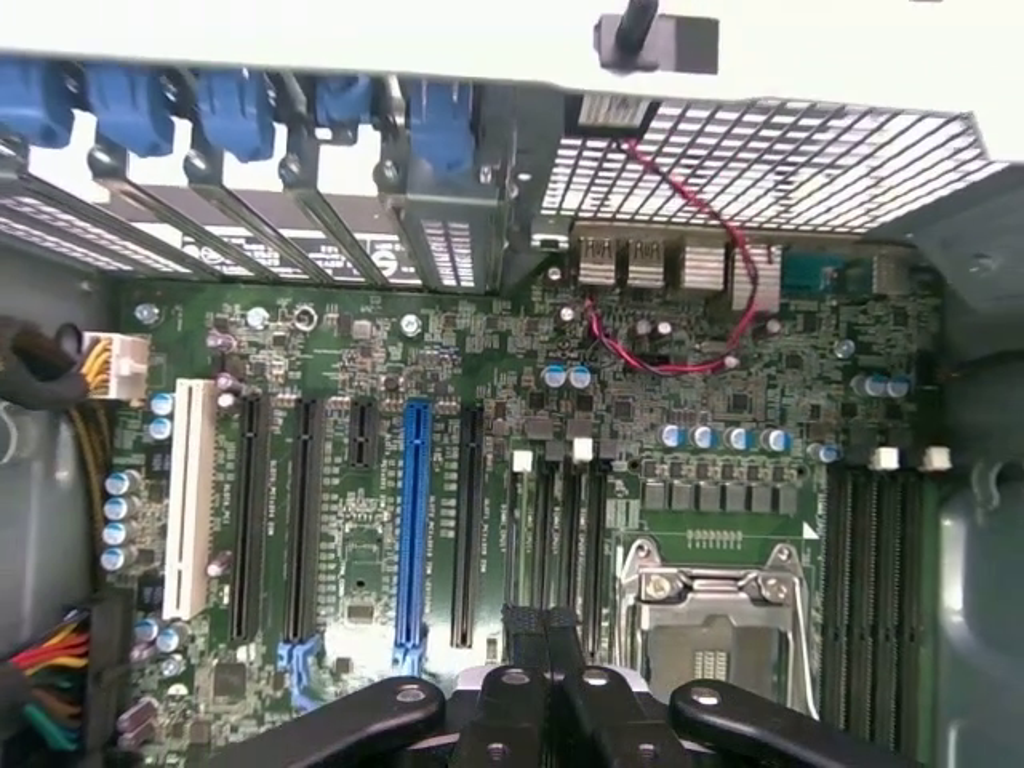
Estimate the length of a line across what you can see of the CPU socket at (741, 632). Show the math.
True size: about 6.6 cm
Edges: (638, 639), (809, 629)
Size in the image = sqrt((809 - 638)^2 + (639 - 629)^2) = 171 px
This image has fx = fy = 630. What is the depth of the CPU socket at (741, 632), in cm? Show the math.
Distance from the camera = focal length * true size / size in the image = 630 * 6.6 / 171 = 24.3 cm
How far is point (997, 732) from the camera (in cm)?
22.1
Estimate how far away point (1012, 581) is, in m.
0.22
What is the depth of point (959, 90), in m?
0.10
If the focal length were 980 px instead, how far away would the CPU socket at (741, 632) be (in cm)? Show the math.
Distance from the camera = focal length * true size / size in the image = 980 * 6.6 / 171 = 37.8 cm
